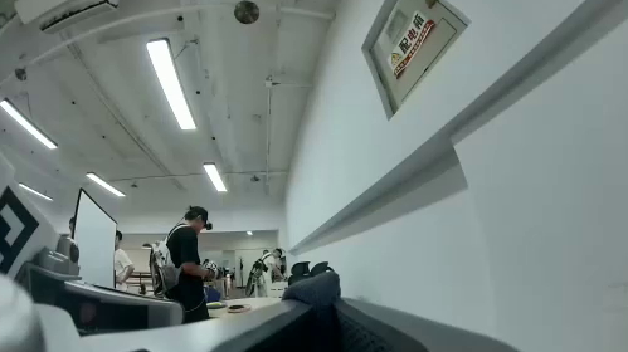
I'm curious how wide the grey-blue cloth is. Use meters. Leave out the unit. -> 0.018
Quick question, how long is the grey-blue cloth (meters)? Leave out the unit. -> 0.027
